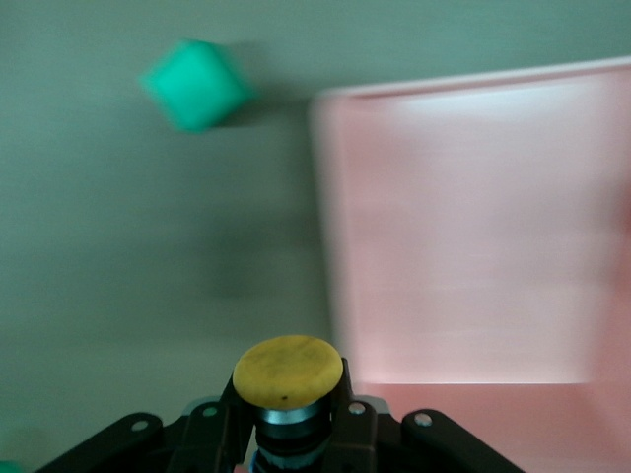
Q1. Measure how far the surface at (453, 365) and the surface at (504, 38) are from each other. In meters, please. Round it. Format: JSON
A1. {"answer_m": 0.30}

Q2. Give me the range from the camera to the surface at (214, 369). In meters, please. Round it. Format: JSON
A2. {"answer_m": 0.44}

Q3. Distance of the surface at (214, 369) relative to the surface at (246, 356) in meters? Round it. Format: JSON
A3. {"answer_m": 0.32}

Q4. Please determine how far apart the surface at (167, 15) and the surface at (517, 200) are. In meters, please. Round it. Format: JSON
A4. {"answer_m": 0.32}

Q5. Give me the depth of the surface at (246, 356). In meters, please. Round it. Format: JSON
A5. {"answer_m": 0.15}

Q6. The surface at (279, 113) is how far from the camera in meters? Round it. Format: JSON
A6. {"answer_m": 0.32}

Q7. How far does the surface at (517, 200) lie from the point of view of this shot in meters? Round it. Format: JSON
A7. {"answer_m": 0.32}

